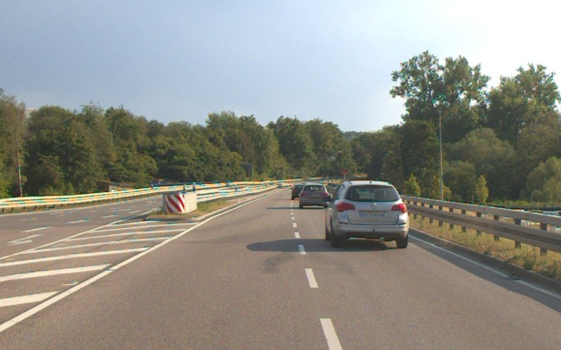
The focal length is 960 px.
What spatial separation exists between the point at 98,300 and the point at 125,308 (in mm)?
918

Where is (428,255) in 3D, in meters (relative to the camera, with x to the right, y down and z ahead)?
(3.11, 1.62, 20.03)

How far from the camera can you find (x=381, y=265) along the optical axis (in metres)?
17.5

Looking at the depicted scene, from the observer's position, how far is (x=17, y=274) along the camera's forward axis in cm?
1568

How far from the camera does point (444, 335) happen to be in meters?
9.59

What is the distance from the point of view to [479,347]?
8966 mm

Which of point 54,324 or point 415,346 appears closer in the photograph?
point 415,346

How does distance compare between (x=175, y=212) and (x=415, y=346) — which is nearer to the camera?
(x=415, y=346)

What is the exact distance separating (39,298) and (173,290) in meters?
1.87

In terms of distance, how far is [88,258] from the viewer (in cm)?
1875

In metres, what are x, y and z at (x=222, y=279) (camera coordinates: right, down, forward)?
(-0.89, 1.54, 14.89)

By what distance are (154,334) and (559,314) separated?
15.6 ft

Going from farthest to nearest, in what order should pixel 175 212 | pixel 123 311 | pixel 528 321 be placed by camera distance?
pixel 175 212
pixel 123 311
pixel 528 321

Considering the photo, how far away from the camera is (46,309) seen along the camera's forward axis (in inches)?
447

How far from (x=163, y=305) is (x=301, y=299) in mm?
1797

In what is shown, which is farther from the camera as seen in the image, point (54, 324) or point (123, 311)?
point (123, 311)

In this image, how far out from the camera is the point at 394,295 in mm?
12833

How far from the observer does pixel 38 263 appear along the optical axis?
1783 centimetres

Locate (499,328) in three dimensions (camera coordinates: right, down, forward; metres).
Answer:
(2.28, 1.54, 9.91)

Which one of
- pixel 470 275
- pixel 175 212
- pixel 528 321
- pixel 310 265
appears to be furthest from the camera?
pixel 175 212

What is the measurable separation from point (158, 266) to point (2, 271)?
2630 mm

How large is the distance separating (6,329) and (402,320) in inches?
165

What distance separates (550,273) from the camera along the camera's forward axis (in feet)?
48.0
